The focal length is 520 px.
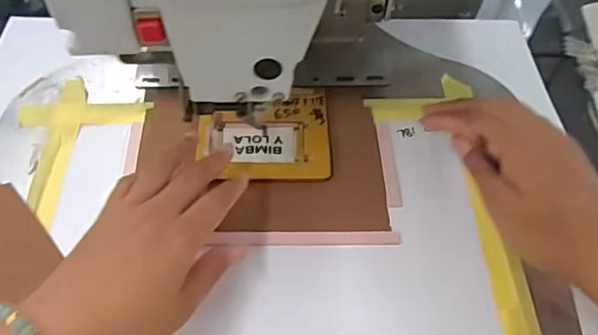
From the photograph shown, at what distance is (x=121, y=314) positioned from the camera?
26.2 cm

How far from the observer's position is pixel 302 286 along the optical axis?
0.352 m

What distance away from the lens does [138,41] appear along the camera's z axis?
29.7 cm

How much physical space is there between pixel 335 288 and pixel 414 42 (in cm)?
27.2

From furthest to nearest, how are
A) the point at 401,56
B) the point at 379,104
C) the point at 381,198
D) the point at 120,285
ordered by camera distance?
the point at 401,56 → the point at 379,104 → the point at 381,198 → the point at 120,285

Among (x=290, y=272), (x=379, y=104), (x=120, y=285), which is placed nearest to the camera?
(x=120, y=285)

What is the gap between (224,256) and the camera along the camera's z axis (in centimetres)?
32.1

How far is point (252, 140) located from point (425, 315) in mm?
187

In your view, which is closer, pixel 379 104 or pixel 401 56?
pixel 379 104

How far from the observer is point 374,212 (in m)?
0.387

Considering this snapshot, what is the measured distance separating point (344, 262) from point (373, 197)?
6.0cm

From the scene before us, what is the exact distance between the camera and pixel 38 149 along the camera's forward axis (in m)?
0.406

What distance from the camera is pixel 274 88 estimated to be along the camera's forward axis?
0.333 m

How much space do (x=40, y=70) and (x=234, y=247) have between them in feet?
0.887

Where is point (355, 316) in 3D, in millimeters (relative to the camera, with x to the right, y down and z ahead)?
(38, 101, 347)

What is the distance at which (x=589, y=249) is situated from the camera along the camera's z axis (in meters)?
0.301

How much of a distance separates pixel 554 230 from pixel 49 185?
13.76 inches

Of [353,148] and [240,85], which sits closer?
[240,85]

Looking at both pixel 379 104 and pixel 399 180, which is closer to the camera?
pixel 399 180

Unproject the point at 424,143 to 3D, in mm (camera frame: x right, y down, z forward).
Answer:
(102, -19, 427)

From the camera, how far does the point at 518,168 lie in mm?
318

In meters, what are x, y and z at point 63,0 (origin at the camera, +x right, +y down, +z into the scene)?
(-0.126, -0.090, 0.273)

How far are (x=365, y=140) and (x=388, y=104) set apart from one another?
4.6 centimetres
